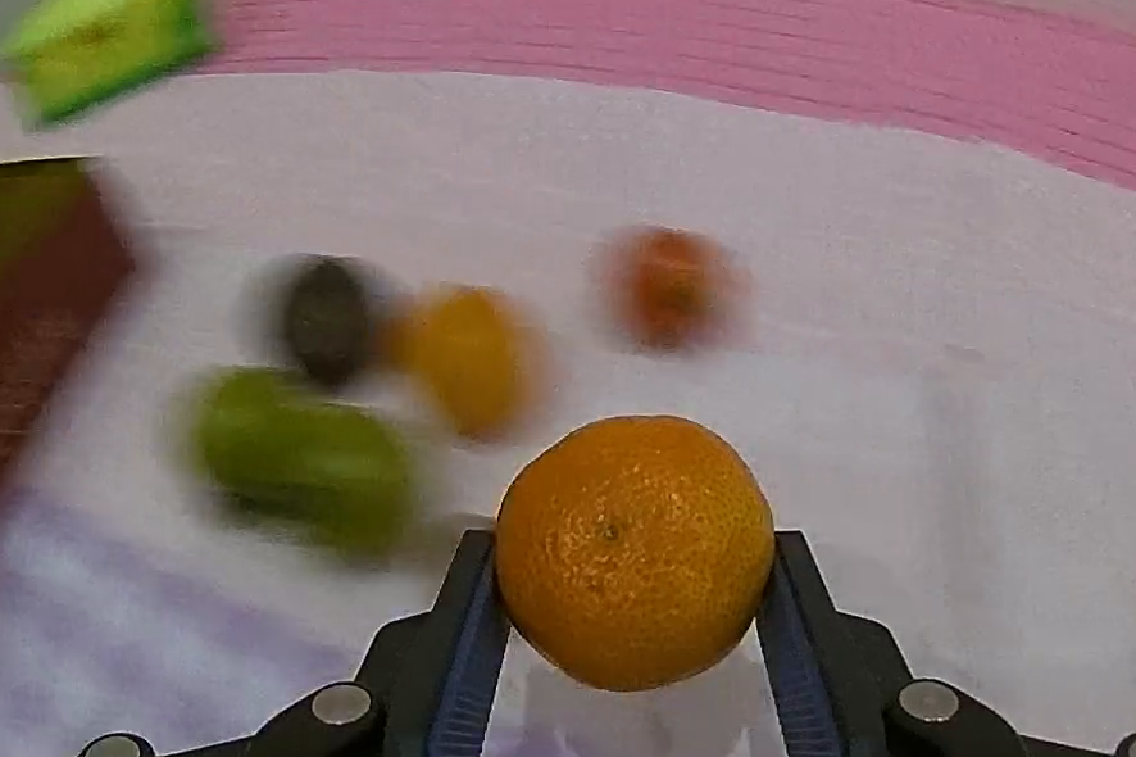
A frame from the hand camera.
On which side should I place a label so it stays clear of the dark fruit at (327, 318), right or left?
right

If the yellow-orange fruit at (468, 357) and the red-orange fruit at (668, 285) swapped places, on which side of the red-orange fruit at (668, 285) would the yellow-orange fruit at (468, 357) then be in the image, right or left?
right

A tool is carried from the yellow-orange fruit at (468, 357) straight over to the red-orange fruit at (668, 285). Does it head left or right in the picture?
right

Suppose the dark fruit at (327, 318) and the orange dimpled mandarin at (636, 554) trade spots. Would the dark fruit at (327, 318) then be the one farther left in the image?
no

